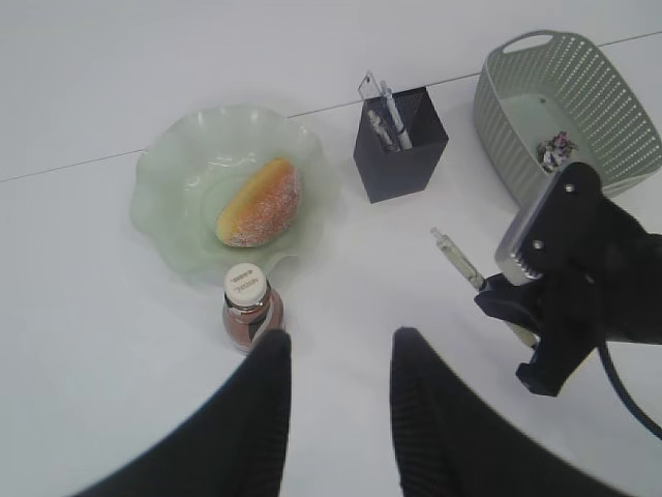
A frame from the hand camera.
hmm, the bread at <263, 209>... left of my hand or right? Left
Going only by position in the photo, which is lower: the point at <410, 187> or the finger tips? The finger tips
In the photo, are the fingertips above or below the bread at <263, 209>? Below
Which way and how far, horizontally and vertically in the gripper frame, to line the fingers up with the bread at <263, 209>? Left by 3.1 inches and down by 3.8 inches
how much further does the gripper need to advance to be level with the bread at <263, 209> About 16.0 inches
